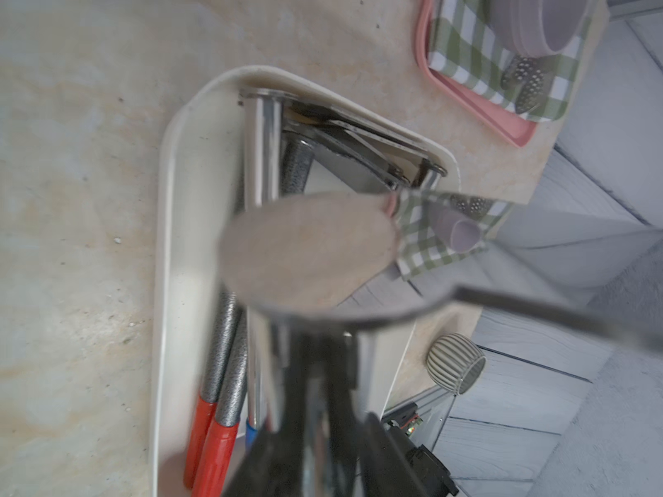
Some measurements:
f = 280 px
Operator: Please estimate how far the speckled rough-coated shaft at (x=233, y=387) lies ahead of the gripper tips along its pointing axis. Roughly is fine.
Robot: about 0.10 metres
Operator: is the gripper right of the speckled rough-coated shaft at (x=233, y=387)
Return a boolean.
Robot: true
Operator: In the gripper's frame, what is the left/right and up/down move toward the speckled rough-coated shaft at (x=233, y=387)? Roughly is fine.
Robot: left by 0.06 metres, then down by 0.11 metres
